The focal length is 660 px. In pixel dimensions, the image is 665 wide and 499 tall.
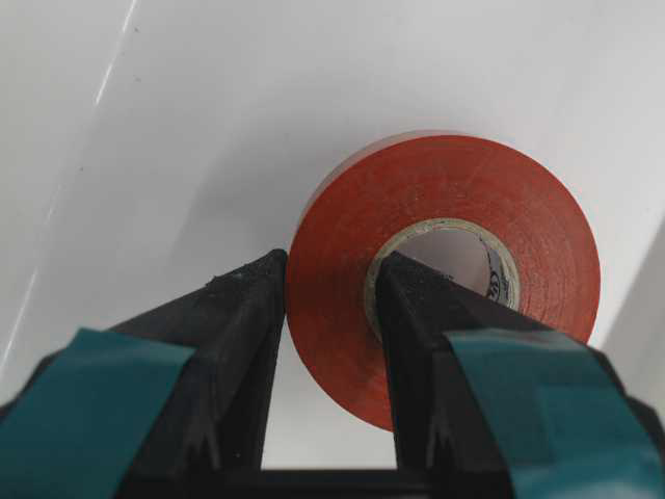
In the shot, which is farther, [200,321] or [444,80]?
[444,80]

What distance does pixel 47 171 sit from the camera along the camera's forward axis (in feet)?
0.58

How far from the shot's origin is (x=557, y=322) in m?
0.15

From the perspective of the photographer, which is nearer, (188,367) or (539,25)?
(188,367)

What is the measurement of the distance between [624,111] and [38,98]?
15.8 cm

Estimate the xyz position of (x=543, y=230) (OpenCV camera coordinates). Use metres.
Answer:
(0.047, -0.003, 0.142)

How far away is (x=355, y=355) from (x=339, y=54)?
0.08 metres

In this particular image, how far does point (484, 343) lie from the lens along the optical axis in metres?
0.09

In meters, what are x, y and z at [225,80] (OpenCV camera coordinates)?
(-0.026, -0.045, 0.180)

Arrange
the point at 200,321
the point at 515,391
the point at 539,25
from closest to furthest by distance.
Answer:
the point at 515,391 → the point at 200,321 → the point at 539,25

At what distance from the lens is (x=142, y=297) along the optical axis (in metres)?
0.19

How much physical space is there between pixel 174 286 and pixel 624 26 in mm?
144

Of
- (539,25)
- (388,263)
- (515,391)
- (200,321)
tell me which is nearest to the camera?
(515,391)

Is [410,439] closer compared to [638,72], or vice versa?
[410,439]

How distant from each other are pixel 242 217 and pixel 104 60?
0.182 feet

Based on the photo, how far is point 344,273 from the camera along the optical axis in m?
0.15

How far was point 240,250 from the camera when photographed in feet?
0.61

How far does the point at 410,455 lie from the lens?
0.11 metres

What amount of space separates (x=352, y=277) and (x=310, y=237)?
0.042 ft

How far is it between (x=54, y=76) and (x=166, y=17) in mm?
33

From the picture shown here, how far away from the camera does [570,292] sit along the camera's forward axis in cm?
14.4

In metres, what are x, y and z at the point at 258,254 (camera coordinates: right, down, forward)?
(-0.018, 0.003, 0.186)

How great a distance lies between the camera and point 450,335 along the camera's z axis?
0.318 ft
